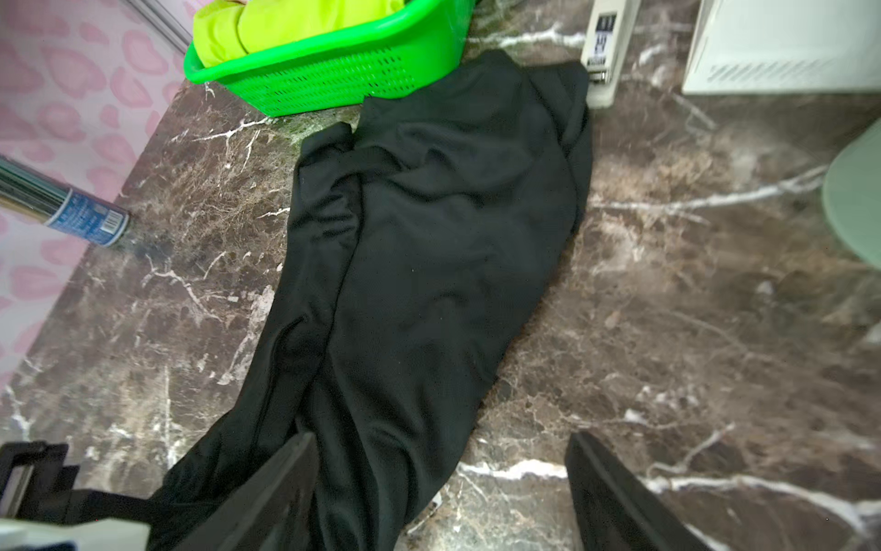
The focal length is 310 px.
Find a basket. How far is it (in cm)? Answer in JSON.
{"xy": [381, 58], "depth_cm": 30.1}
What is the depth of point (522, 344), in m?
0.224
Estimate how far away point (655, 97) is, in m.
0.250
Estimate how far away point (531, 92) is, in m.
0.268
